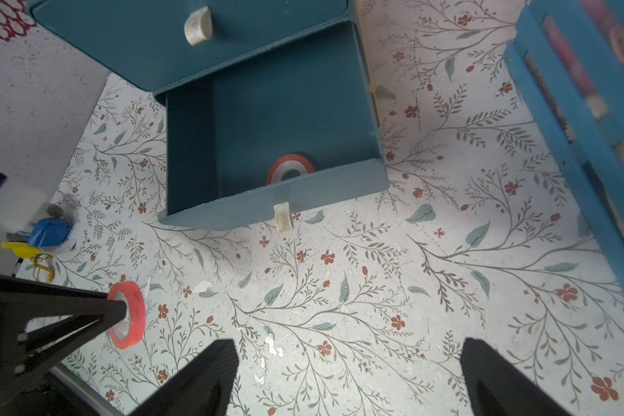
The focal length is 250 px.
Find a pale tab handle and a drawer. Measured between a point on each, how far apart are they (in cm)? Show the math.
Pale tab handle: pixel (198, 23), depth ≈ 15.3 cm
Drawer: pixel (130, 34), depth ≈ 16.8 cm
Difference in the image plane ≈ 5.7 cm
Depth difference = 16.8 - 15.3 = 1.5 cm
Total distance = sqrt(difference in the image plane^2 + depth difference^2) = sqrt(5.7^2 + 1.5^2) = 5.9 cm
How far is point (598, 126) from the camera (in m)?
0.203
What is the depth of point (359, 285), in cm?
28.8
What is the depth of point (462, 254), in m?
0.266
